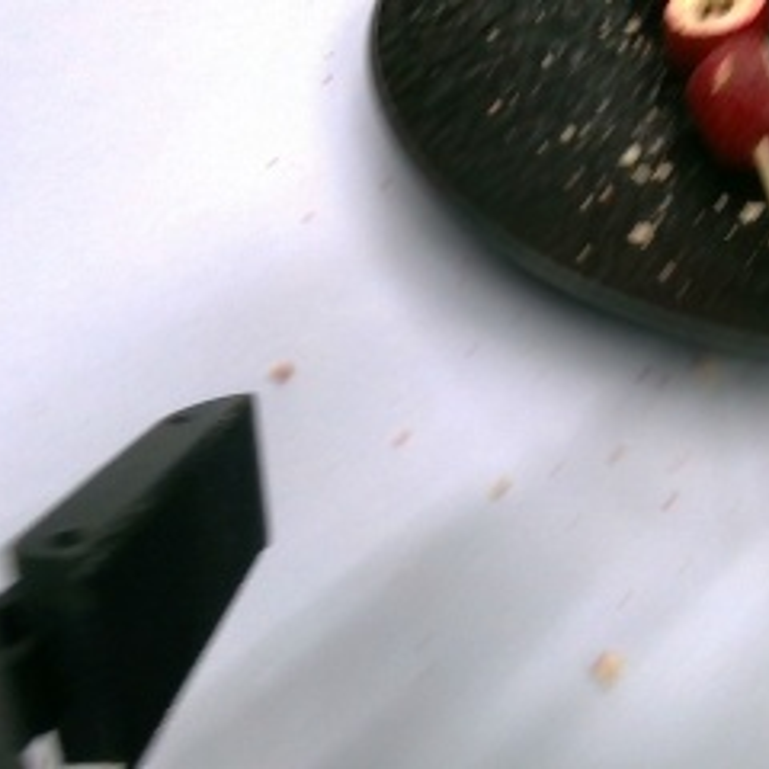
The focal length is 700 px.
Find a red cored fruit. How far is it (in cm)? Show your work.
Location: (738, 91)
Opposite edges: (718, 48), (758, 139)
Size in the image = √((758 − 718)² + (139 − 48)²) = 99 px
True size ≈ 2.7 cm
Distance = focal length × true size ÷ size in the image = 700 × 2.7 ÷ 99 = 19.1 cm
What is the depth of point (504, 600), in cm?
13.5
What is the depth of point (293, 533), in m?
0.140
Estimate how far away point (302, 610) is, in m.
0.133
